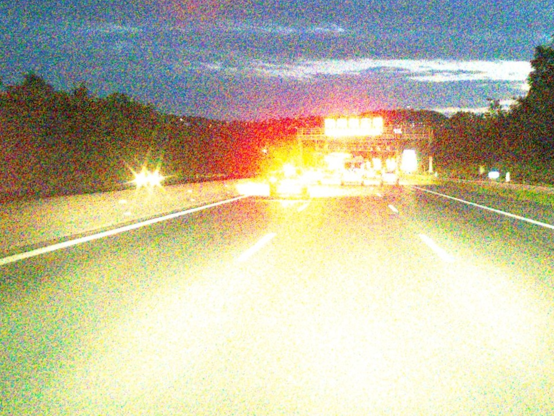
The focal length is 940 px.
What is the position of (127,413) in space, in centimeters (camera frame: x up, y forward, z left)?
(-121, 599, 92)

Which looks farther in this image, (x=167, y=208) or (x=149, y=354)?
(x=167, y=208)

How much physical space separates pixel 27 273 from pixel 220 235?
7787 mm

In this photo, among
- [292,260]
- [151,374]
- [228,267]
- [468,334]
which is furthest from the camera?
[292,260]

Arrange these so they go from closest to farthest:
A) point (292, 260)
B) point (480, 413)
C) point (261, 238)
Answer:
point (480, 413) → point (292, 260) → point (261, 238)

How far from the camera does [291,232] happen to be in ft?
72.3

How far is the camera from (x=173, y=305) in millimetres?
10403

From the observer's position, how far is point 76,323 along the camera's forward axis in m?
9.25

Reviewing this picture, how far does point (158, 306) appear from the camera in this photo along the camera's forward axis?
10401 millimetres

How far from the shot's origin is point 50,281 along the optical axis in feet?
41.5

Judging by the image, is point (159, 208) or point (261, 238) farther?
point (159, 208)

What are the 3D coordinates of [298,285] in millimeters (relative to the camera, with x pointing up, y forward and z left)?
(-951, 12174, -280)

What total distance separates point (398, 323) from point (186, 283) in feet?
12.9

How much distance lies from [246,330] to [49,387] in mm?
2585

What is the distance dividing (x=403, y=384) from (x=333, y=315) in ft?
11.0

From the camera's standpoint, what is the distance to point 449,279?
1290cm

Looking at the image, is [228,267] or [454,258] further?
[454,258]

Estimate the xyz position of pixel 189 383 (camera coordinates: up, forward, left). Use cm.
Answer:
(-118, 680, 61)

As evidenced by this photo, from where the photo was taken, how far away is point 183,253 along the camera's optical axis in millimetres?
16669

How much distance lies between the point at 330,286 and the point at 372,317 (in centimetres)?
252

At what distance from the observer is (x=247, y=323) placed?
9360 mm

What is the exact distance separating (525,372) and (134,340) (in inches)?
137

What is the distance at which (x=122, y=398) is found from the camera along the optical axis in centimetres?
640
